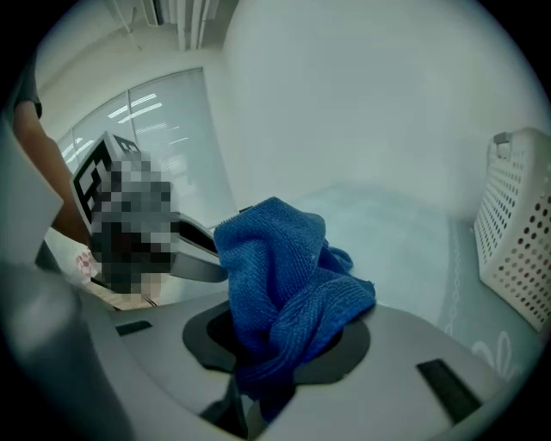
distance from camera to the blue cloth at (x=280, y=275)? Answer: about 66 millimeters
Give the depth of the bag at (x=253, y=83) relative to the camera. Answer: I can't tell, because I don't see any bag.
